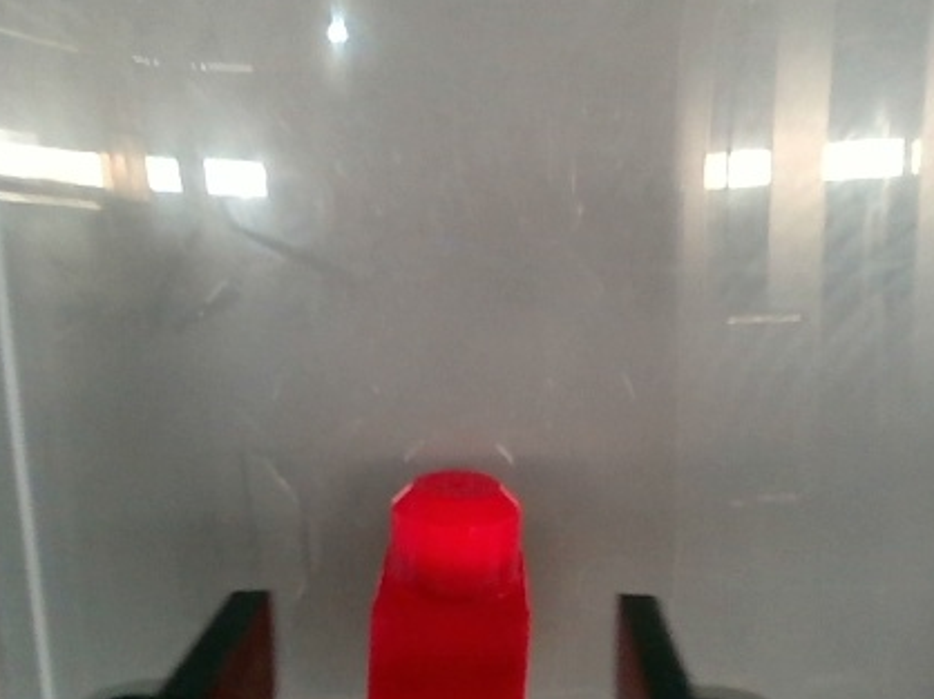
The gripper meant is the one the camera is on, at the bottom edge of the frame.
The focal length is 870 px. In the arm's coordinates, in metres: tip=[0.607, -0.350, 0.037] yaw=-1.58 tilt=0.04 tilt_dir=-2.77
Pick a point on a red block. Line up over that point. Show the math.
Red block: pixel (448, 653)
Going straight down, the gripper lands at: (441, 667)
Offset right in the picture: about 0.001 m
Offset up in the picture: about 0.006 m
Picture right, in the arm's axes = (cos(yaw), sin(yaw)) = (cos(-1.58), sin(-1.58)) = (-0.009, -1.000)
Picture up, in the arm's axes = (-sin(yaw), cos(yaw)) = (1.000, -0.009)
Move = offset right * picture right + offset up * picture up = 0.001 * (-0.009, -1.000) + 0.006 * (1.000, -0.009) = (0.006, -0.001) m
Target = tip + move = (0.607, -0.350) + (0.006, -0.001) = (0.613, -0.351) m
Distance to move = sqrt(0.006^2 + (-0.001)^2) = 0.006 m
Already lined up (within 0.02 m)? 0.006 < 0.02, so yes
